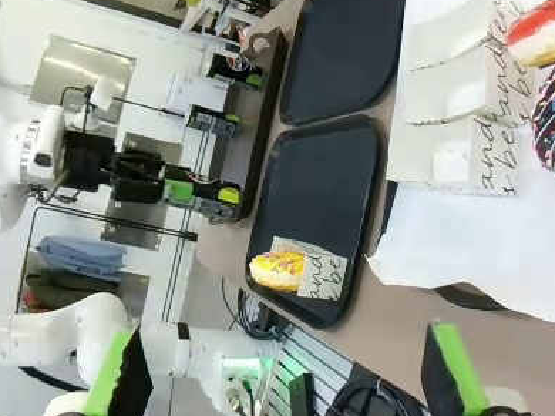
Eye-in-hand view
Q1. What's the difference between how far the point at (292, 148) is and how far the point at (544, 20) is from the camera? Use millimeters.
A1. 537mm behind.

Q2. I'd like the distance from the camera to the point at (448, 60). Use millimeters.
A2. The depth is 410mm.

Q3. Depth of the point at (175, 37) from the viewer? Use millimeters.
A3. 4110mm from the camera.

